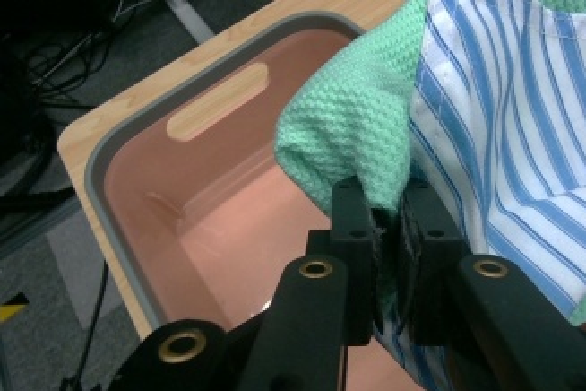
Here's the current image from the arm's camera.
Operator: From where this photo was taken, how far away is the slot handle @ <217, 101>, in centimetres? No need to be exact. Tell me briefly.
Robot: Roughly 27 centimeters from the viewpoint.
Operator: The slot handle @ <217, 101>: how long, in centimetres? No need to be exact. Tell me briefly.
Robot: Around 8 centimeters, longest side.
